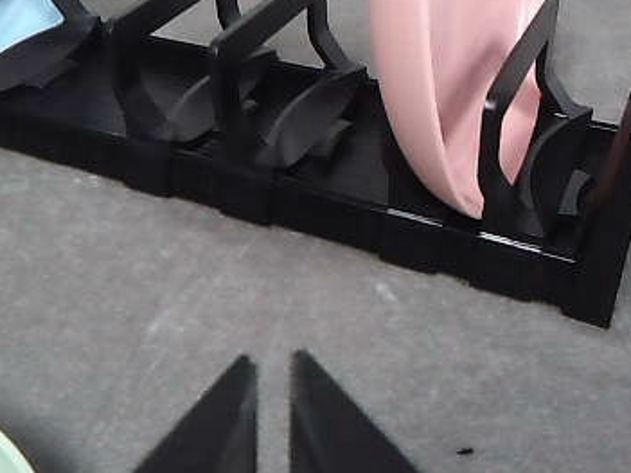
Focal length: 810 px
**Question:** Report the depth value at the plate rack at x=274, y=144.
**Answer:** ~35.0 centimeters

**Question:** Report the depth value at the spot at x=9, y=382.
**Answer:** ~27.8 centimeters

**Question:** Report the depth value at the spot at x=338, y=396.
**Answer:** ~11.1 centimeters

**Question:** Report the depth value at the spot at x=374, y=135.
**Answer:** ~39.7 centimeters

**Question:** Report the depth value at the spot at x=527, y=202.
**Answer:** ~31.0 centimeters

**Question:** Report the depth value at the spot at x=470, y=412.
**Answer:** ~27.1 centimeters

